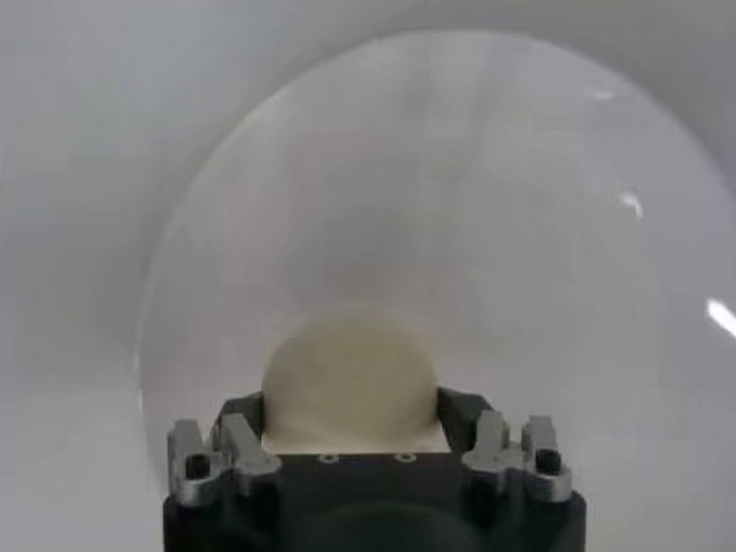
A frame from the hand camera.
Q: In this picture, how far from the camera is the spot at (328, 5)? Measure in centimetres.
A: Roughly 26.0 centimetres.
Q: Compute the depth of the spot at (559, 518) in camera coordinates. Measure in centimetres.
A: 14.4 centimetres.
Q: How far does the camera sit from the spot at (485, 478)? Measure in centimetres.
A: I'd say 15.3 centimetres.
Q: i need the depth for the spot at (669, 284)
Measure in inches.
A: Looks like 11.5 inches.
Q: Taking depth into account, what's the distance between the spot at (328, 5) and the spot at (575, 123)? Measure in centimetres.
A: Somewhere around 13.5 centimetres.
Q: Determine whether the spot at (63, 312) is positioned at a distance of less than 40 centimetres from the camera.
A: Yep
